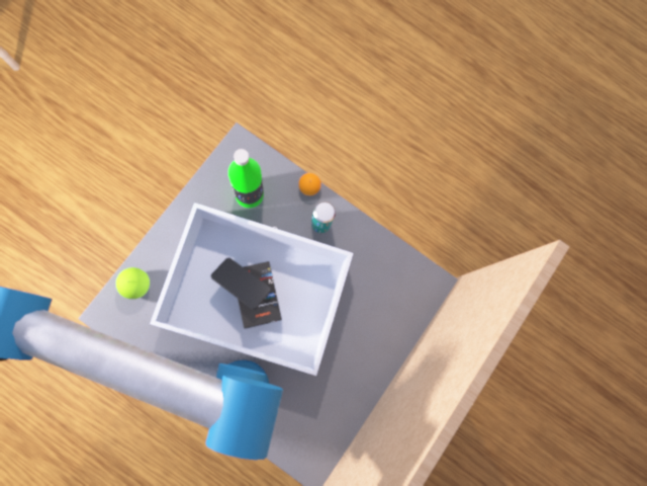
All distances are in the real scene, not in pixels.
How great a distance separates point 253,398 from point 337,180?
1.472 metres

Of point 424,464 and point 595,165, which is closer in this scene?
point 424,464

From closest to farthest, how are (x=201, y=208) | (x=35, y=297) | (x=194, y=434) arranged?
(x=35, y=297) → (x=201, y=208) → (x=194, y=434)

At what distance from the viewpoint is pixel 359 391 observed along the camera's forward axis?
136.3 cm

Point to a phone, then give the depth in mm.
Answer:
(241, 282), 1299 mm

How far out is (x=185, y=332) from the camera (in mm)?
1240

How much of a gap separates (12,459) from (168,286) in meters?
1.225

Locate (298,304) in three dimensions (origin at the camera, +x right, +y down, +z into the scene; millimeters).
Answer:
(-64, 157, 1388)

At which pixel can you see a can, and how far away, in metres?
[322,217], 1.299 metres

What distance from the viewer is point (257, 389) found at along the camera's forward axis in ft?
2.793

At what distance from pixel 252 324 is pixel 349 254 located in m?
0.289

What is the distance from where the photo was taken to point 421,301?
1.416m

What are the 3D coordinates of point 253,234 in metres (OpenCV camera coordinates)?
(-0.184, -0.023, 1.411)

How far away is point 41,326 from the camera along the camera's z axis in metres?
0.901

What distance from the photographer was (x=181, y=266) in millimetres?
1331

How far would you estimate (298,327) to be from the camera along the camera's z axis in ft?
4.517

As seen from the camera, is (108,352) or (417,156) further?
(417,156)

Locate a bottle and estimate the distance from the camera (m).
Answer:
(246,179), 1.219 m

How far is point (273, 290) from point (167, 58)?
1.400m

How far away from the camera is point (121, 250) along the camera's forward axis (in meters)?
2.105
